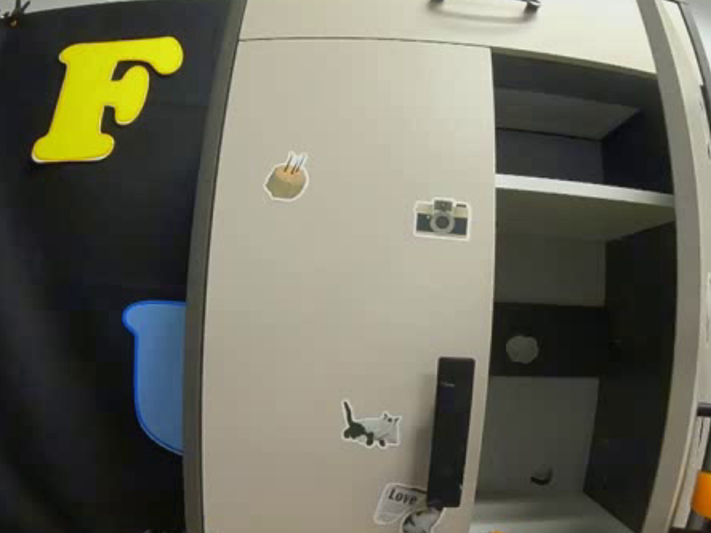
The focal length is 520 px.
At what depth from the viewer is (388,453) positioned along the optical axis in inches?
16.50

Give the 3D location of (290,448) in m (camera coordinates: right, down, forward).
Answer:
(-0.057, 0.182, 0.421)

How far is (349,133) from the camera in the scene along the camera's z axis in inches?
18.04

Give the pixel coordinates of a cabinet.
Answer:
[577,330]

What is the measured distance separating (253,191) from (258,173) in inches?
0.76

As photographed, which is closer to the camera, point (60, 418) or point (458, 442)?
point (458, 442)

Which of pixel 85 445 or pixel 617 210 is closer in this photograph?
pixel 617 210

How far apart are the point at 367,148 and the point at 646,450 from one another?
526 millimetres

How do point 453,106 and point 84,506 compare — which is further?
point 84,506

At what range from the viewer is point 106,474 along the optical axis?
801mm

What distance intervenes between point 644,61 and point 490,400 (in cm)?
56.4

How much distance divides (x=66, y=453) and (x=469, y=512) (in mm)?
766

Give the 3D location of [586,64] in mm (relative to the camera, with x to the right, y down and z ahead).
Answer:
(249, -253, 477)

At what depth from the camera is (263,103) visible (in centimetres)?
46.5

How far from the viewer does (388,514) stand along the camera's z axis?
41.3 cm

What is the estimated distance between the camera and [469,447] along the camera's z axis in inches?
16.23

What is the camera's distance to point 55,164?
2.791ft

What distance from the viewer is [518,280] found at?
0.729m
